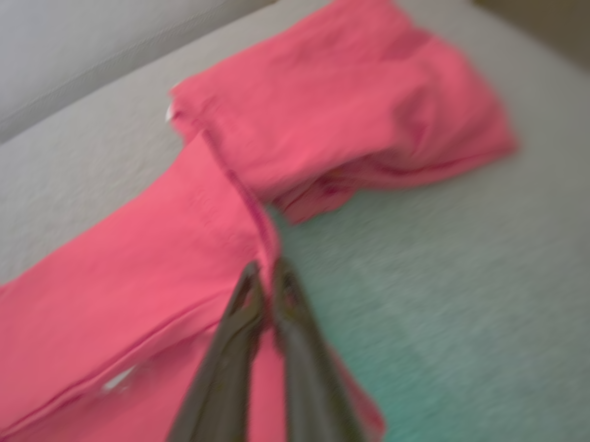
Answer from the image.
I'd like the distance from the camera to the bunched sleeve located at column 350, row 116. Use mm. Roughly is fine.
135 mm

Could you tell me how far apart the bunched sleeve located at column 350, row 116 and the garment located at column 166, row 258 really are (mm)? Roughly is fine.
104 mm

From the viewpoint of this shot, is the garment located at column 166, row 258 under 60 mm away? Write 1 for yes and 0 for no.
0

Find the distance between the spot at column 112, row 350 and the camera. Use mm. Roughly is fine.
118 mm

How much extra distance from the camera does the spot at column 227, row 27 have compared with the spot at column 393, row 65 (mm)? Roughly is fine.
143 mm

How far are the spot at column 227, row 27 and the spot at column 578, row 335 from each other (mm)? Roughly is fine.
353 mm

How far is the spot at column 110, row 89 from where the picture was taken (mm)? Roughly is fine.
284 mm

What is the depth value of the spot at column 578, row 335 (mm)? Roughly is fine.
128 mm

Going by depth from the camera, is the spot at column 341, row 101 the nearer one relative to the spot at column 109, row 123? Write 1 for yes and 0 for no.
1

